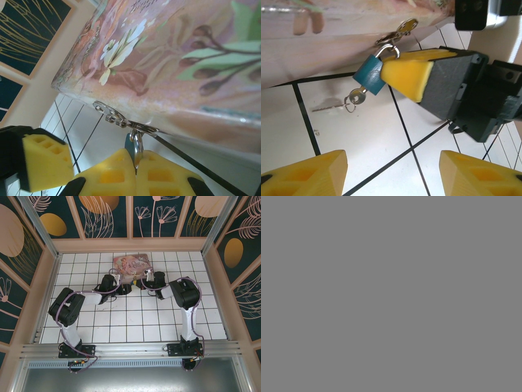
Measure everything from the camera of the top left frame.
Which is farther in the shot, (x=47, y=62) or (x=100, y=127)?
(x=47, y=62)

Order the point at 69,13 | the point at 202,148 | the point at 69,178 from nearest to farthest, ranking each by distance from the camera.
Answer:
the point at 202,148 → the point at 69,178 → the point at 69,13

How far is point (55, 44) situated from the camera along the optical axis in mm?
618

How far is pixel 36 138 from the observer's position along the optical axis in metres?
0.161

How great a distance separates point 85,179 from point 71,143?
0.815ft

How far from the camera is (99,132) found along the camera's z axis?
23.1 cm

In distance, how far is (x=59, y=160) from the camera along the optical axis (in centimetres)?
14.4

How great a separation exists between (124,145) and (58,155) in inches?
2.60

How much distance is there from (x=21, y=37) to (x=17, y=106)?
252mm

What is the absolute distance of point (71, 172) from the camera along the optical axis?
14.4cm

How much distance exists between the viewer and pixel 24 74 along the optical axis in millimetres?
592

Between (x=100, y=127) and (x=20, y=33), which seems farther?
(x=20, y=33)

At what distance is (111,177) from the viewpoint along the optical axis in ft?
0.239

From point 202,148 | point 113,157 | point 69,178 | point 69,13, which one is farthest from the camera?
point 69,13

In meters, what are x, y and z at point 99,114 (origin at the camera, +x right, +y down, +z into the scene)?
(-0.050, 0.024, 0.258)

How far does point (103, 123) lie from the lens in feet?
0.770

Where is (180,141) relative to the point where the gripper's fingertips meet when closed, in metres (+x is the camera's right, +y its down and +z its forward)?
(0.038, -0.001, 0.035)

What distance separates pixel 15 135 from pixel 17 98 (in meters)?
0.539

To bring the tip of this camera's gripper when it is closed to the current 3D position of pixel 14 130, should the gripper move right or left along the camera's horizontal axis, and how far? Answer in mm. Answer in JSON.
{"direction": "left", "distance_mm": 120}

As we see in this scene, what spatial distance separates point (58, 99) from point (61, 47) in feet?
0.722

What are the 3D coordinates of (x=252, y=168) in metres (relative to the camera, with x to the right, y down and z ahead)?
(0.067, 0.038, 0.087)

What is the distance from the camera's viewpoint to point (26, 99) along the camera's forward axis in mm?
608

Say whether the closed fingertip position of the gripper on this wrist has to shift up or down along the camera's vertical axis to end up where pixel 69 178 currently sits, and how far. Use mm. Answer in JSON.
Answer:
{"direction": "down", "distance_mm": 36}

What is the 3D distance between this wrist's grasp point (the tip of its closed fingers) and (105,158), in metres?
0.110

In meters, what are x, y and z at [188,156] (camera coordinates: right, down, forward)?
(0.042, 0.041, 0.117)

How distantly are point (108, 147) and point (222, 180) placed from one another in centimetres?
13.2

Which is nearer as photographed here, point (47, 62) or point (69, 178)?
point (69, 178)
